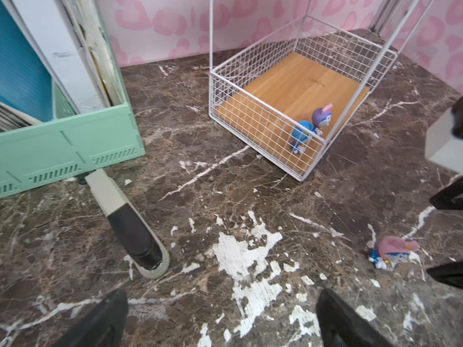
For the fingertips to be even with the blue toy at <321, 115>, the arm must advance 270mm.
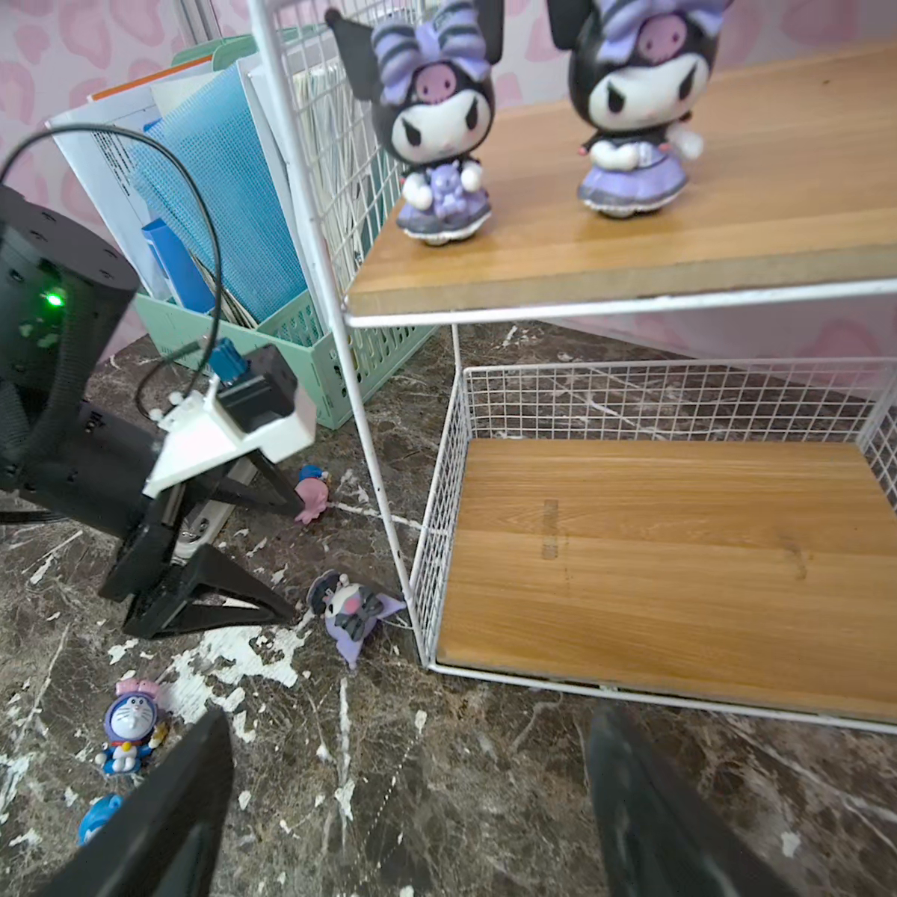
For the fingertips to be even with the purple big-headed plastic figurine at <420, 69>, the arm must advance 105mm.
